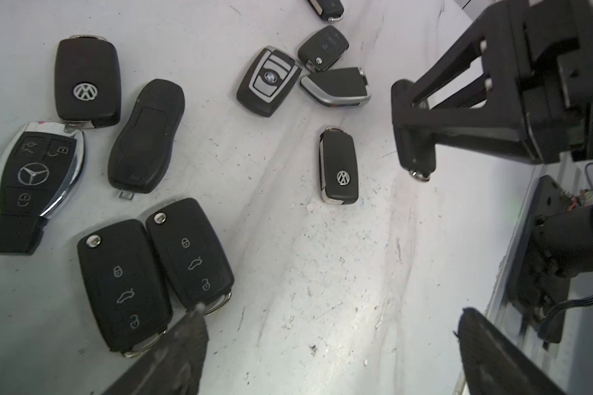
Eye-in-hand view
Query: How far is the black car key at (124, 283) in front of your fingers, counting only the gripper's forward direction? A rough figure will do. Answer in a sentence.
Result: To be level with the black car key at (124, 283), the gripper must still advance 5 cm.
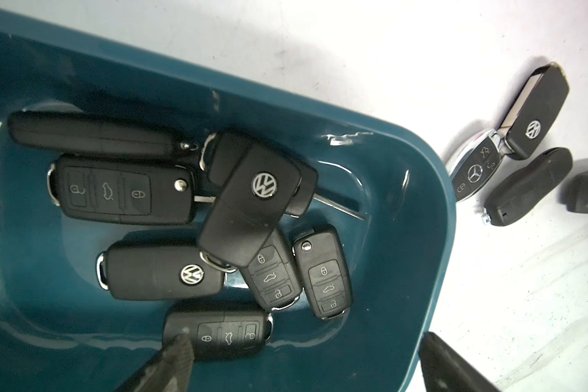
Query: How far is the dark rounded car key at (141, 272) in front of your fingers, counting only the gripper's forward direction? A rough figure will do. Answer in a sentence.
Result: To be level with the dark rounded car key at (141, 272), the gripper must still advance 4 cm.
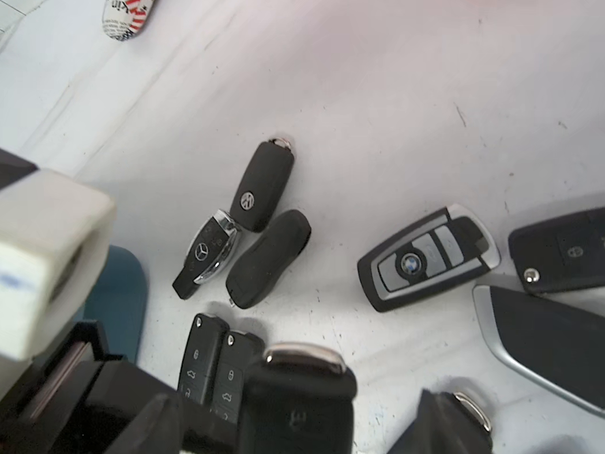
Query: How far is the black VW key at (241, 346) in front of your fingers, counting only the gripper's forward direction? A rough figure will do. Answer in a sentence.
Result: To be level with the black VW key at (241, 346), the gripper must still advance 13 cm.
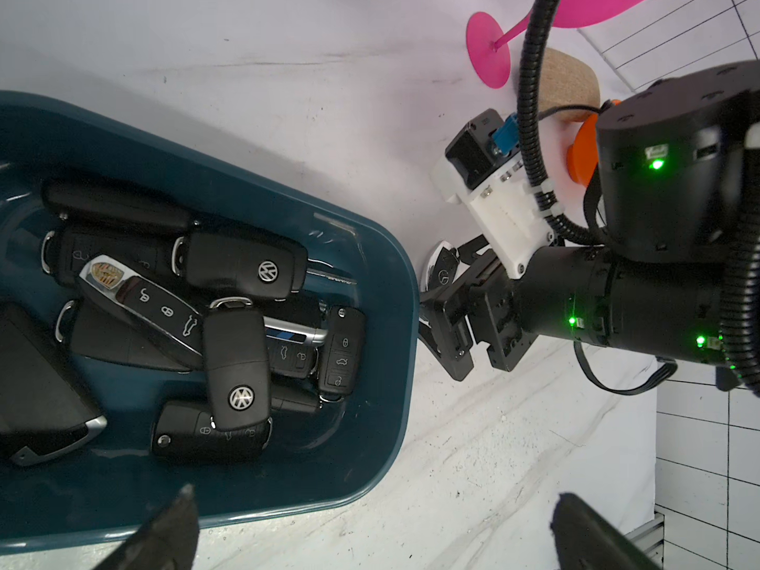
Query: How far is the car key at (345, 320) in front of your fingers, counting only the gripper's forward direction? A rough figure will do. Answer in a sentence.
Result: To be level with the car key at (345, 320), the gripper must still advance 17 cm.
